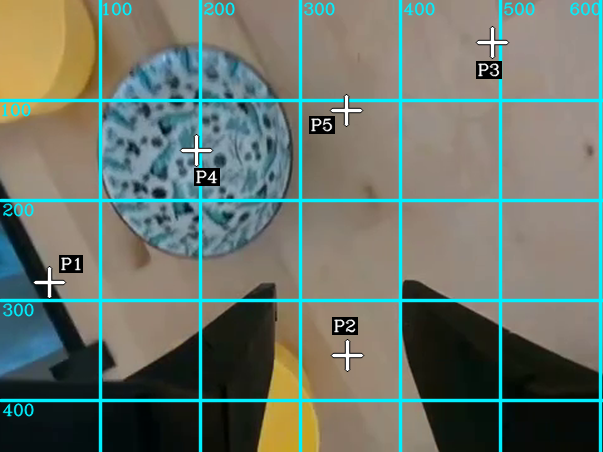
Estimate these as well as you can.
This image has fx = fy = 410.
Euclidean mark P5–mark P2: 17 cm.
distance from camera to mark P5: 27 cm.
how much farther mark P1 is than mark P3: 8 cm.
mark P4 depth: 28 cm.
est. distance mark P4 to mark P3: 20 cm.
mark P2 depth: 29 cm.
